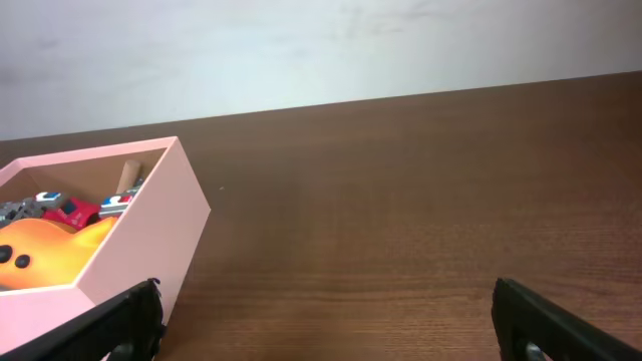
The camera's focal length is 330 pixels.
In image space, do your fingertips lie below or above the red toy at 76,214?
Below

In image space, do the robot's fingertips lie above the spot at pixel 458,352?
Yes

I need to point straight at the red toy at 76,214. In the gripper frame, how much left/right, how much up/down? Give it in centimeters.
Left 24.7 cm, then down 9.7 cm

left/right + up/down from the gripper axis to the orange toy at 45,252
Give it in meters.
Left 0.216 m, then down 0.087 m

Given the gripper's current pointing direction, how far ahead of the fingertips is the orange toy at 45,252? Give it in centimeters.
~13.4 cm

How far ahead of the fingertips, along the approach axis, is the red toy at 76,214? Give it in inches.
~8.3 in

